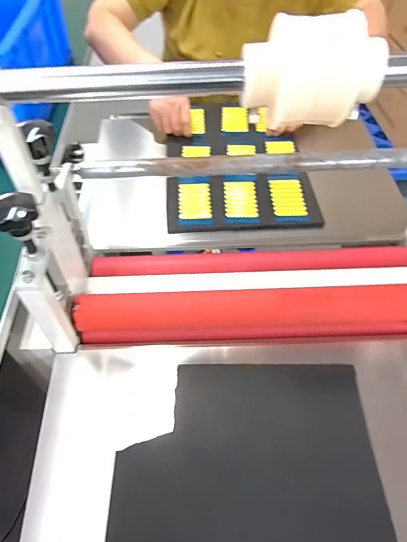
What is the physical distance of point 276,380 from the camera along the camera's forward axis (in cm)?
40.7

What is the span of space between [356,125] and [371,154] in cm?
34.1

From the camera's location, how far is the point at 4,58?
59.2 centimetres

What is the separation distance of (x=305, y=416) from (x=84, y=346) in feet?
1.027

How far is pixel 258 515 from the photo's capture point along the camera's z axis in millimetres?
332

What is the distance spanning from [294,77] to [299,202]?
37.8cm

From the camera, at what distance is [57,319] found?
42.8cm

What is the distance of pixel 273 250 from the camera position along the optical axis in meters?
0.609

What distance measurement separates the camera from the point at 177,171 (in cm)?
54.0

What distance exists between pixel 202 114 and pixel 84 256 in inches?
18.75

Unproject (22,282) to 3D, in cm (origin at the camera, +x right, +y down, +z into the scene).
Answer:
(-19.3, 1.7, 37.5)

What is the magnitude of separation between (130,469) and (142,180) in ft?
5.941

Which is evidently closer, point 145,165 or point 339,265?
point 145,165

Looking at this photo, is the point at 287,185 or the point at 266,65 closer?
the point at 266,65

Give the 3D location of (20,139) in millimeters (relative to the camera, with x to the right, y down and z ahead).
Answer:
(-180, -121, 369)

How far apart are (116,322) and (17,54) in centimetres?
46.3

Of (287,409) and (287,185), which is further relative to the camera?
(287,185)

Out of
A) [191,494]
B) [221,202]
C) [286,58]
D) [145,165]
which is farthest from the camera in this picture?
[221,202]

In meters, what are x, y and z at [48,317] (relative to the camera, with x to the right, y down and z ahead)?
(-0.185, 0.061, 0.418)

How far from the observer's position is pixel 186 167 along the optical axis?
535 mm

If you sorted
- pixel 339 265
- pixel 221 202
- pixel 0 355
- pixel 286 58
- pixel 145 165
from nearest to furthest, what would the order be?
1. pixel 286 58
2. pixel 0 355
3. pixel 145 165
4. pixel 339 265
5. pixel 221 202

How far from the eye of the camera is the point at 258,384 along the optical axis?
0.411 m

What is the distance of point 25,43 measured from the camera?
0.646 meters
